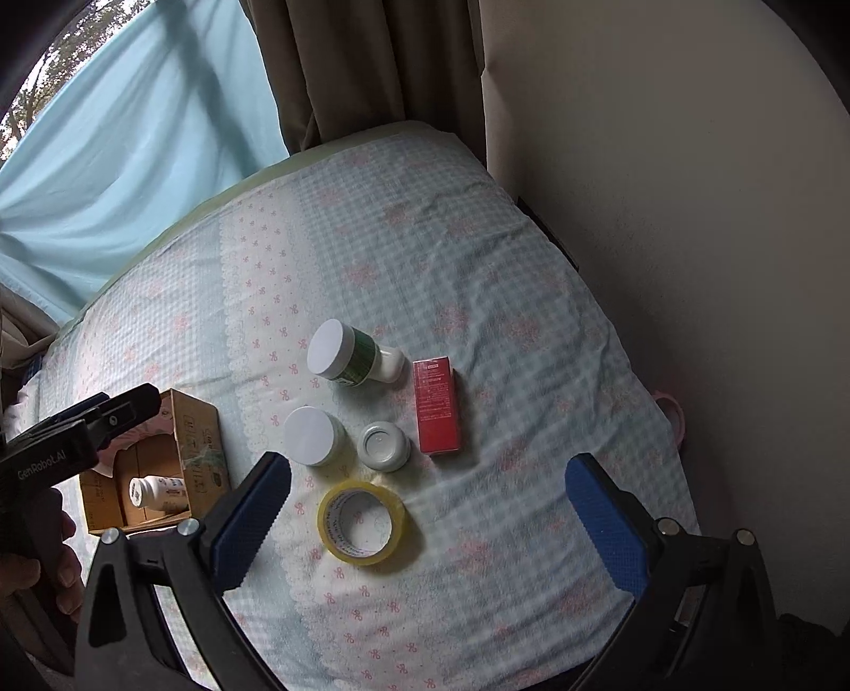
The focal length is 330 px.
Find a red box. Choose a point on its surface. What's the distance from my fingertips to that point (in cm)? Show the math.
Where the fingertips would meet: pixel (428, 453), depth ≈ 12.9 cm
Red box: pixel (437, 406), depth ≈ 34.2 cm
Forward = object depth − fingertip depth = 34.2 − 12.9 = 21.3 cm
Right of the fingertips ≈ 1.1 cm
Down from the fingertips ≈ 0.9 cm
Total distance = √(forward² + right² + down²) = √(21.3² + 1.1² + 0.9²) = 21.3 cm
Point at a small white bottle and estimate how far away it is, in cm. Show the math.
Location: (384, 445)
Opposite edges: (361, 437), (409, 458)
Apparent size = √((409 − 361)² + (458 − 437)²) = 52 px
Real size ≈ 5.6 cm
Depth = focal length × real size / apparent size = 330 × 5.6 / 52 = 35.5 cm
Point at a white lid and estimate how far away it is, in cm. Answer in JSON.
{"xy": [346, 355], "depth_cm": 34.8}
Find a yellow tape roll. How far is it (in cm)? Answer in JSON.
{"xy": [363, 521], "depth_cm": 34.3}
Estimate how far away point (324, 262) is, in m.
0.469
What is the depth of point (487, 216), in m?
0.476
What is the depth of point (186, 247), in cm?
53.2
